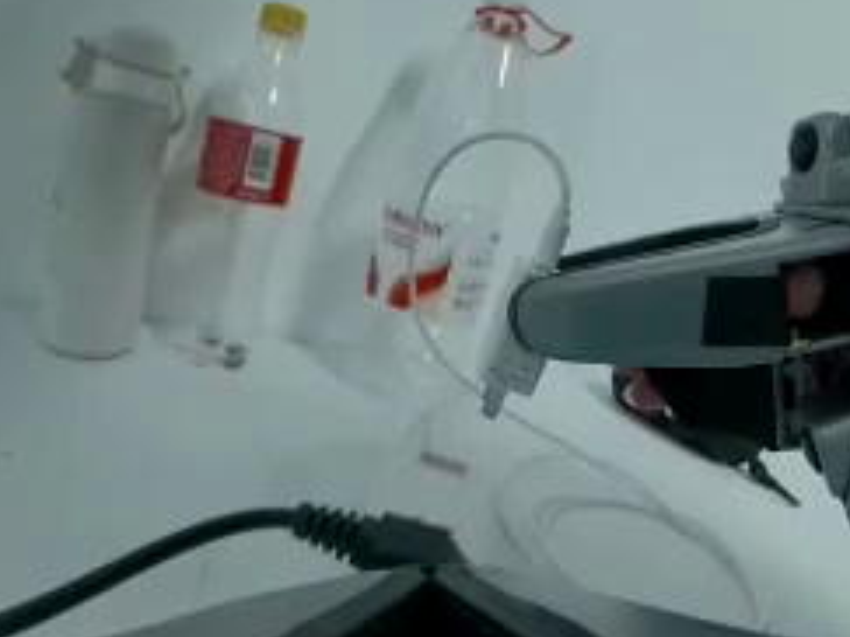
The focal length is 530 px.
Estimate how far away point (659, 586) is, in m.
0.28
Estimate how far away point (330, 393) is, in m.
0.38
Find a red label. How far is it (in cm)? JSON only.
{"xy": [246, 166], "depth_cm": 30.9}
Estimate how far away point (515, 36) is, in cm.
34.4
